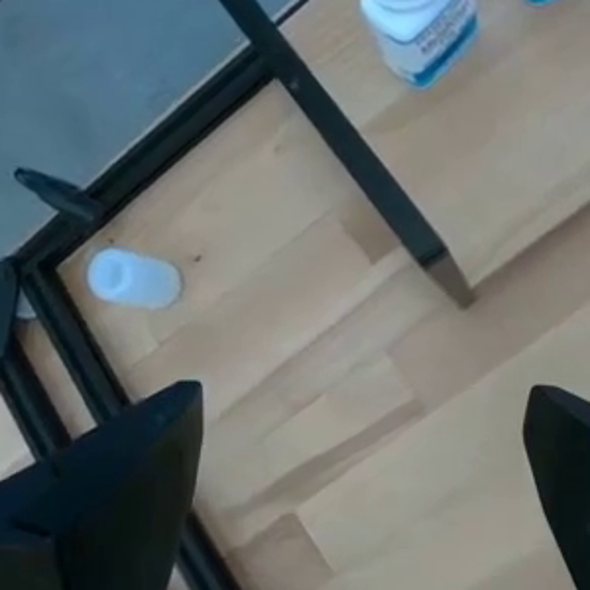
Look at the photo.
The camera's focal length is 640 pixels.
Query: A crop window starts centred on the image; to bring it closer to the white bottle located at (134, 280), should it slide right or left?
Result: left
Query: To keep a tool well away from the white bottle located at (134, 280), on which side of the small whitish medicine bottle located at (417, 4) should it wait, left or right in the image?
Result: right
